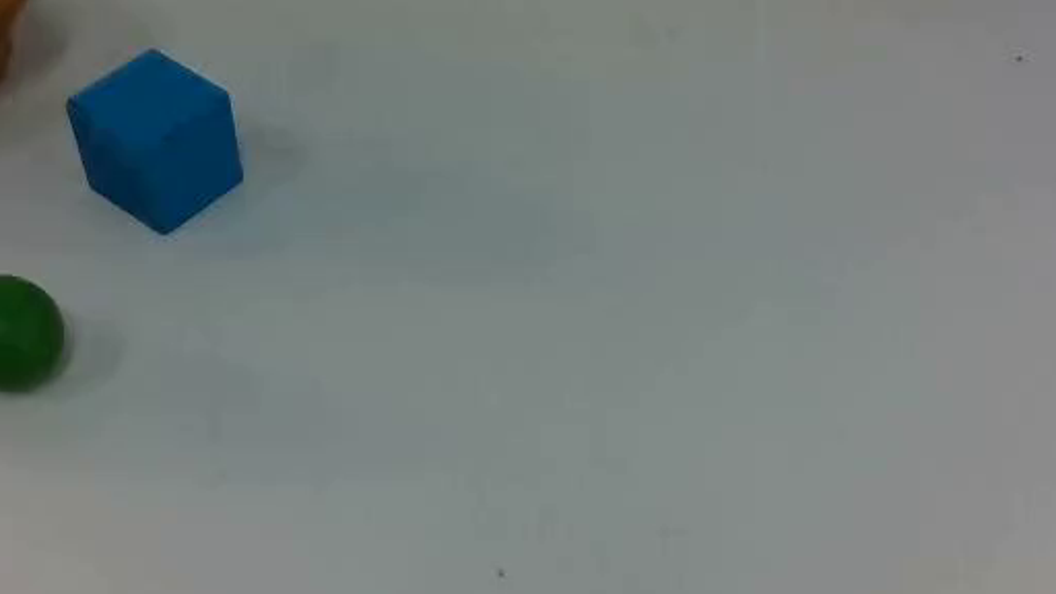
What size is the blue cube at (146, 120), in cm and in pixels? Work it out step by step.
Real span ≈ 6.7 cm
Endpoints: (114, 70), (202, 207)
Span in pixels = √((202 − 114)² + (207 − 70)²) = 163 px
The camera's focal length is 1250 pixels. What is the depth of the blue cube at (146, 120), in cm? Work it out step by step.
Depth = focal length × real span ÷ span in pixels = 1250 × 6.7 ÷ 163 = 51.4 cm
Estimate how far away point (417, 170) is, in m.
0.58
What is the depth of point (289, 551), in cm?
44.6
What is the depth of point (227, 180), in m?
0.56
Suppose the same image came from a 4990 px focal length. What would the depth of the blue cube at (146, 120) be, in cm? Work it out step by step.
Depth = focal length × real span ÷ span in pixels = 4990 × 6.7 ÷ 163 = 205.1 cm
